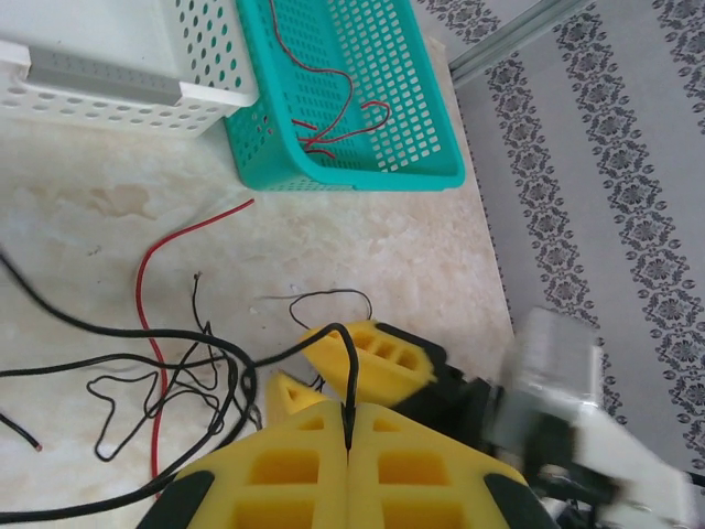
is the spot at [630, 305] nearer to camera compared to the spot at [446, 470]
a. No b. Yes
a
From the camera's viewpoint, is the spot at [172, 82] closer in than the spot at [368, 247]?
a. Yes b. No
a
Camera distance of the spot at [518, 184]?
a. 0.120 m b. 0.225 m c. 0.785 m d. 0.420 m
c
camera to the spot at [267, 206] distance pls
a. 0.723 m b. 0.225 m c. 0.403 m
c
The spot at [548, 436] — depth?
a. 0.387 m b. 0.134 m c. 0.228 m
b
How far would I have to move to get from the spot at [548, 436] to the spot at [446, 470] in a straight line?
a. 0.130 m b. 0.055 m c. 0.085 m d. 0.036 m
c
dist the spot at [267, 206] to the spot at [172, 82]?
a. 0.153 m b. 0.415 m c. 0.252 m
a
